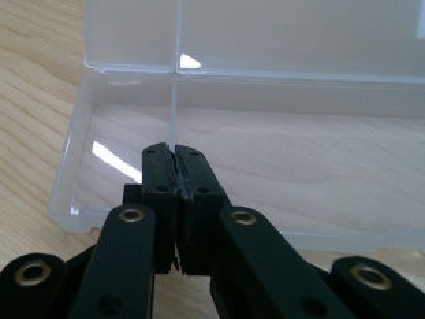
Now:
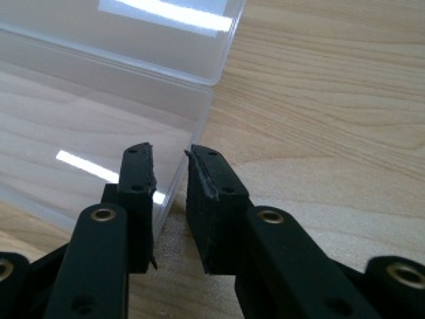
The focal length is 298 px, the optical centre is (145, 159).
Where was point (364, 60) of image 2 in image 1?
out of view
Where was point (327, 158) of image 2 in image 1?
out of view
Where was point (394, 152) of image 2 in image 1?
out of view
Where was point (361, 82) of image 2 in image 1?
out of view
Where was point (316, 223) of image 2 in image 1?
out of view
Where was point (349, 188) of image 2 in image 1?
out of view
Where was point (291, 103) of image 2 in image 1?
out of view
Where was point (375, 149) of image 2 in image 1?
out of view
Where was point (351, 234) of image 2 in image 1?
out of view
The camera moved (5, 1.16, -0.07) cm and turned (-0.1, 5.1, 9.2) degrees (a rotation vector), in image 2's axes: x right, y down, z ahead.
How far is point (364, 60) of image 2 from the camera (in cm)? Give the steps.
Match in image 1: out of view, so can't triangulate
Depth by eye ≈ 15.3 cm
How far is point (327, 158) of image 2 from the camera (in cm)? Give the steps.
Match in image 1: out of view, so can't triangulate
Depth by eye ≈ 12.5 cm
